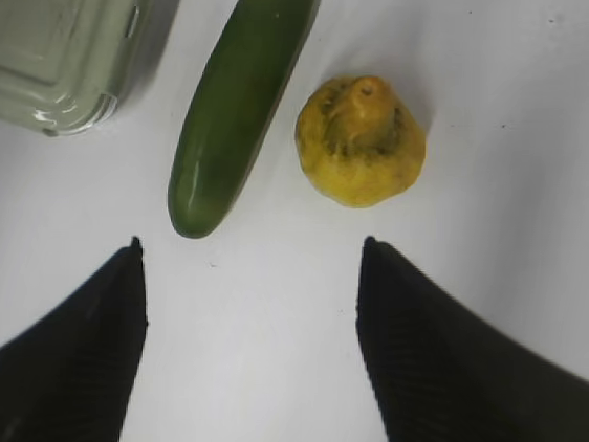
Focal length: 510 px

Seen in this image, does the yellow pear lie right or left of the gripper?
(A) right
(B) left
(A)
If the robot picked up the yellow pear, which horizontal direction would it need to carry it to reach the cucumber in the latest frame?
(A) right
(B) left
(B)
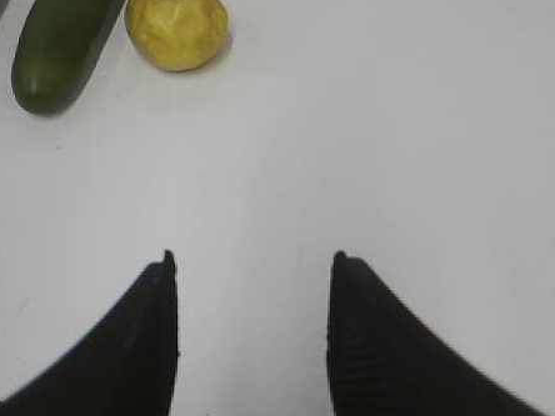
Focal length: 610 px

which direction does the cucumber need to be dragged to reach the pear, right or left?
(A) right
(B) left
(A)
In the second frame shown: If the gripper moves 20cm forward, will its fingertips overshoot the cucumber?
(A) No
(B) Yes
(A)
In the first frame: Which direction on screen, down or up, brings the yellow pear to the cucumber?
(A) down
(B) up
(B)
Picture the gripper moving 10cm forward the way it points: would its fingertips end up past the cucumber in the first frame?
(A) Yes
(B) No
(B)
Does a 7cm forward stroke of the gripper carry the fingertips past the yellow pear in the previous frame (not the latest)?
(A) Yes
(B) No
(B)
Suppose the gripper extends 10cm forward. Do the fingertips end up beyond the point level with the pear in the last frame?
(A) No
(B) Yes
(A)
